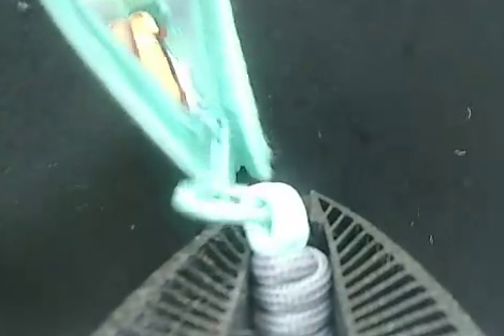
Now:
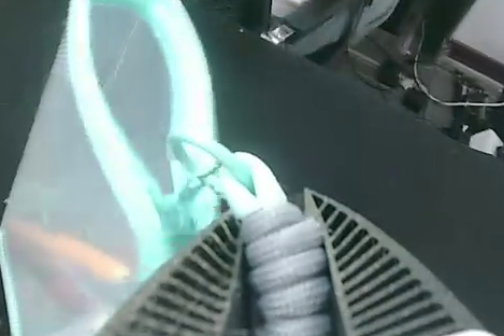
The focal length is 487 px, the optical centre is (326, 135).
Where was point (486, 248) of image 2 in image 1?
out of view
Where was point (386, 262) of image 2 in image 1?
on the gripper
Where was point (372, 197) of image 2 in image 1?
out of view
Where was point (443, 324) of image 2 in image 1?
on the gripper
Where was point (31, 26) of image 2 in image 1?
out of view
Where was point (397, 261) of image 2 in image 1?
on the gripper
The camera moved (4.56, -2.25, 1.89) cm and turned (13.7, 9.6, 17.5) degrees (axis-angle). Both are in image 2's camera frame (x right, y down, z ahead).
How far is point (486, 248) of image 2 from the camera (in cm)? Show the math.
In image 1: out of view, so can't triangulate
Depth by eye ≈ 42.2 cm
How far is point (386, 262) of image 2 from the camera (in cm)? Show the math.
In image 1: it moves with the camera, so can't triangulate
Depth by eye ≈ 9.9 cm
